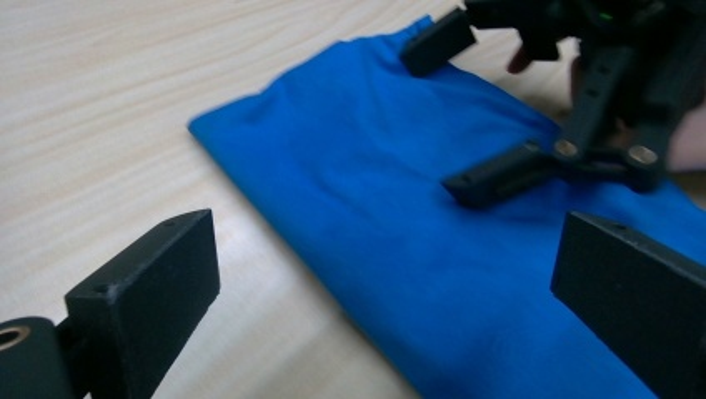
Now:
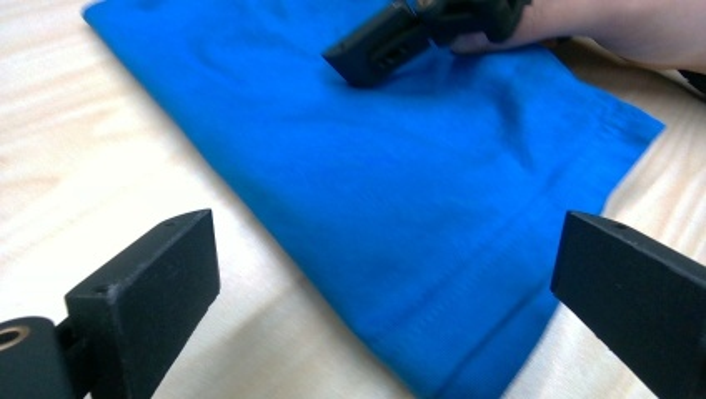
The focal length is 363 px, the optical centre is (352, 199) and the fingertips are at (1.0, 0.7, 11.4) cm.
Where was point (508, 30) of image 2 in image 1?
[652, 184]
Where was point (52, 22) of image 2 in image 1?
[154, 129]
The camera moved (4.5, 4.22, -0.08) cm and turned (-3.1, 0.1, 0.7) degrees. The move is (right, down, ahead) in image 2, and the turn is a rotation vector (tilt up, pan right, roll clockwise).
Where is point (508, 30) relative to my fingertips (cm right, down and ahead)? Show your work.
Same point in image 1: (652, 184)
Lens distortion: small
With the camera's turn undone = (652, 184) rotated by (3.1, -0.1, -0.7) degrees = (652, 161)
Shift in x = 652 - 508 = 144 px
Pixels from centre = 652 - 352 = 300 px
Depth = (focal length * move right - pixels from centre * move ahead) / shift = (363 * 4.5 - 300 * (-0.08)) / 144 = (1633.5 - (-24)) / 144 = 1657.5 / 144 = 11.5 cm
Right of the camera = (x - centre x) * depth / focal length = (508 - 352) * 11.5 / 363 = 4.9 cm
Down from the camera = (y - centre y) * depth / focal length = (30 - 199) * 11.5 / 363 = -5.4 cm
From the fingertips = (right, down, depth) - fingertips = (4.9, -5.4, 11.5) - (1.0, 0.7, 11.4) = (3.9, -6.1, 0.1) cm
Between the fingers? no
